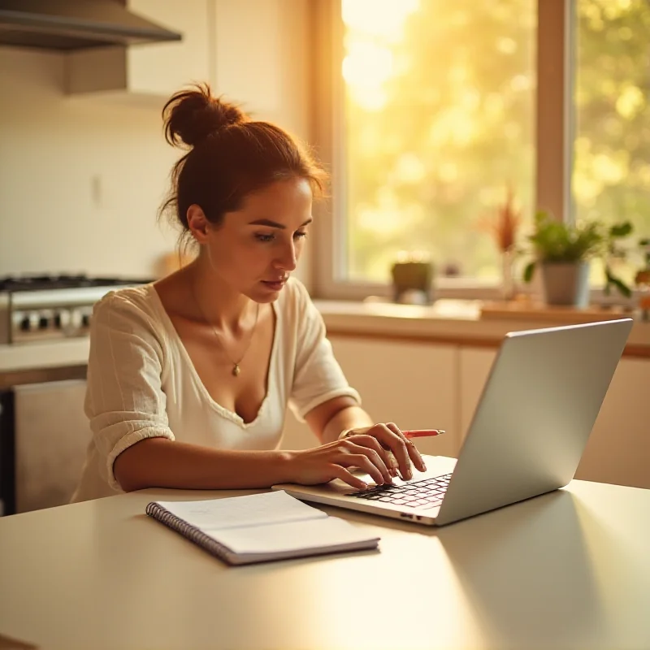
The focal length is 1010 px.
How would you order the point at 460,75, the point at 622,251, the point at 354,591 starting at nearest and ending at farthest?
1. the point at 354,591
2. the point at 622,251
3. the point at 460,75

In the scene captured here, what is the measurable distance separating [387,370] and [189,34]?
4.40 ft

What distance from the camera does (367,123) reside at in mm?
4008

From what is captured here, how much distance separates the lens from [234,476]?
1.45m

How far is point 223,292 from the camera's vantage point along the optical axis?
6.28 feet

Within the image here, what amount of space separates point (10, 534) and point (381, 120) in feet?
9.77

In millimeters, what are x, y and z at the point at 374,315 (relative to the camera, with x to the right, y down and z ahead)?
(164, -31, 3318)

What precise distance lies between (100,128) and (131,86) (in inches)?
14.7

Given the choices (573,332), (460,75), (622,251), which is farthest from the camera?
(460,75)

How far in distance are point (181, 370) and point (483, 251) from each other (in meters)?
2.10

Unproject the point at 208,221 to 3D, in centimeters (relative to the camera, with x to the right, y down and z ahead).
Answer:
(-21, -19, 184)

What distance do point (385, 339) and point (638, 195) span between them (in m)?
0.93

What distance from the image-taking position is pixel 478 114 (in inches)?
144

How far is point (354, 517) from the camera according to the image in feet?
4.20

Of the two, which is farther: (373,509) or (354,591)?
(373,509)

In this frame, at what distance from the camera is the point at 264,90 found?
3.75 metres

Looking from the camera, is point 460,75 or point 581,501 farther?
point 460,75

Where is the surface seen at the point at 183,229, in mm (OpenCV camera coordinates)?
(-267, -180, 1912)

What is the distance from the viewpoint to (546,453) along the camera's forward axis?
4.45ft

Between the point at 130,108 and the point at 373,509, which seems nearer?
the point at 373,509

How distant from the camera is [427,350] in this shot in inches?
125

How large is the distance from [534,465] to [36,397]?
1.92m

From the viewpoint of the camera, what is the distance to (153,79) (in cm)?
336
